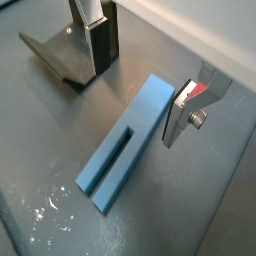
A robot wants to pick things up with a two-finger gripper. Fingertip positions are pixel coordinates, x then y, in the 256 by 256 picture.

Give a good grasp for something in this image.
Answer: [[113, 120], [153, 153]]

